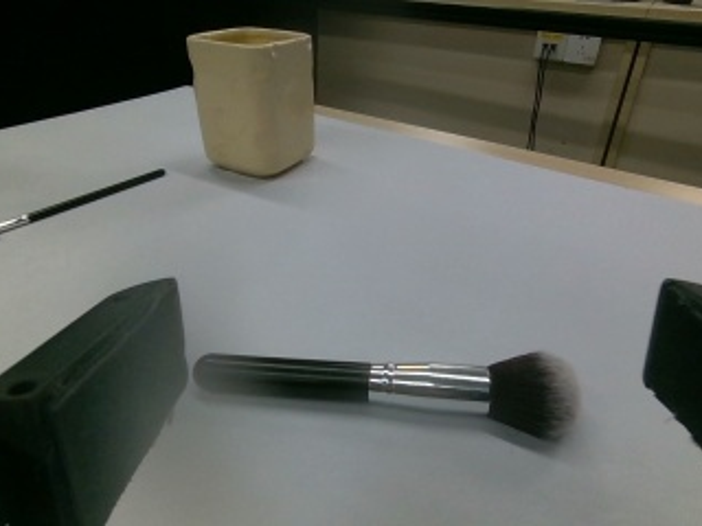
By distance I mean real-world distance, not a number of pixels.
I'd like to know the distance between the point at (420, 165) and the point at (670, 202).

212 millimetres

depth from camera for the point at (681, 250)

316 millimetres

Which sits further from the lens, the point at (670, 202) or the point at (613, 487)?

The point at (670, 202)

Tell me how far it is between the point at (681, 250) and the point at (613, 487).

212 millimetres

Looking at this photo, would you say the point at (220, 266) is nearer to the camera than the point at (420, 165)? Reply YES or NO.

YES

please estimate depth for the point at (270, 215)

359 millimetres

